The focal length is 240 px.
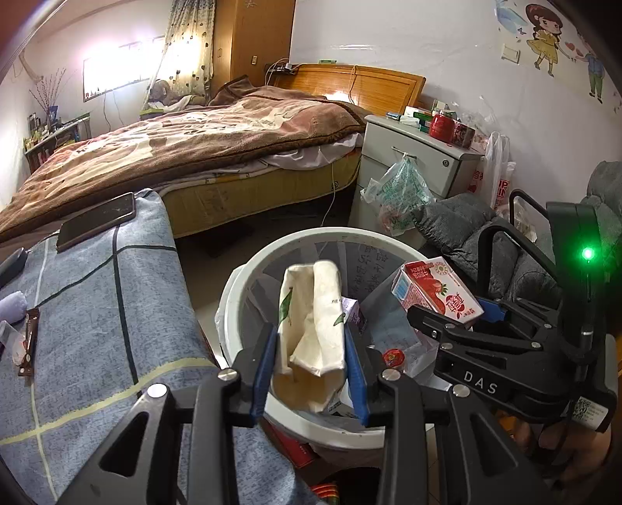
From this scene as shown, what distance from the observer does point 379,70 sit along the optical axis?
922 millimetres

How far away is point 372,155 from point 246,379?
0.90m

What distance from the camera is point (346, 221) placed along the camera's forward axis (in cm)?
116.0

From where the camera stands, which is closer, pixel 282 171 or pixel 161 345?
pixel 161 345

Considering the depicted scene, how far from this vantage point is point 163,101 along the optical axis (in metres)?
1.62

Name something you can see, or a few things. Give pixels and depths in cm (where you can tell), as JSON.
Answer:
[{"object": "white bin", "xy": [233, 295], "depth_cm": 20.4}, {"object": "blue checked cloth", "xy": [97, 311]}, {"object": "bed", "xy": [194, 148]}, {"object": "phone", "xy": [97, 220]}, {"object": "crumpled cream carton", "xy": [311, 319], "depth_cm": 12.5}, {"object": "nightstand", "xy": [420, 155], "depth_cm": 64.5}]

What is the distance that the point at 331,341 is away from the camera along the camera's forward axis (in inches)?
4.22

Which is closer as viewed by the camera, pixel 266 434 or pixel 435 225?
pixel 266 434

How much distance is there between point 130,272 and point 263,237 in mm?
863

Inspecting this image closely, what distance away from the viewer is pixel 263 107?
119.4cm

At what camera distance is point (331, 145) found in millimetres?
810

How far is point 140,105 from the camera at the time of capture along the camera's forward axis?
1567 mm

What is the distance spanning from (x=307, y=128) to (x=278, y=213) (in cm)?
45.2

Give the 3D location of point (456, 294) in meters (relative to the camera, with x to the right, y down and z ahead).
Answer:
(0.123, 0.021, 0.170)

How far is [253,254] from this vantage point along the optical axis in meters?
0.98

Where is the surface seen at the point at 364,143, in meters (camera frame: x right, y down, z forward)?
(0.215, -0.472, 0.802)

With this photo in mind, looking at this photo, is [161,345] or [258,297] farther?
[258,297]

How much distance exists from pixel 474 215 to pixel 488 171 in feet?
1.27
